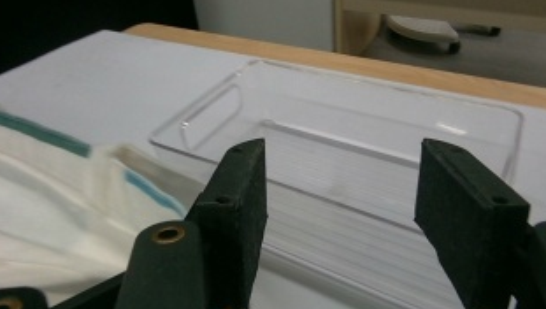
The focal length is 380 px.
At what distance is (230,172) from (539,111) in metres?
0.431

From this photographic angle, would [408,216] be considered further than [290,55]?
No

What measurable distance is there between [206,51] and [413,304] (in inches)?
18.32

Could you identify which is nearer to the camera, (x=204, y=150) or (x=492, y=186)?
(x=492, y=186)

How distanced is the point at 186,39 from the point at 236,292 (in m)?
0.628

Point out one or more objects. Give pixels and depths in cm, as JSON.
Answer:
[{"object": "tray", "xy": [352, 151], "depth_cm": 36.8}, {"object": "bag", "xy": [18, 204], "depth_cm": 26.3}]

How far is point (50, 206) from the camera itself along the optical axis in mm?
260

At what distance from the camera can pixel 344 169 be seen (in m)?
0.349

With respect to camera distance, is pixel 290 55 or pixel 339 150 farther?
pixel 290 55

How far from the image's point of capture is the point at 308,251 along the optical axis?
284mm

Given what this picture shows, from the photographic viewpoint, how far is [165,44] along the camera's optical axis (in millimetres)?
620

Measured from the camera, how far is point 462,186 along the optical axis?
0.075 m

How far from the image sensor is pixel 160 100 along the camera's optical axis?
48.0 cm

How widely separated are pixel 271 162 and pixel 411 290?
0.172m

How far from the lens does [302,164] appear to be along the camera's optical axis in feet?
1.185

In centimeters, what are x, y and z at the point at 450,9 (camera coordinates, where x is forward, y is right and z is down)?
(128.4, 63.1, -51.6)

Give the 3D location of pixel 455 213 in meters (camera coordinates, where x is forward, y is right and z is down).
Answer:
(0.078, 0.039, 0.013)

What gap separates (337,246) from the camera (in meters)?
0.285
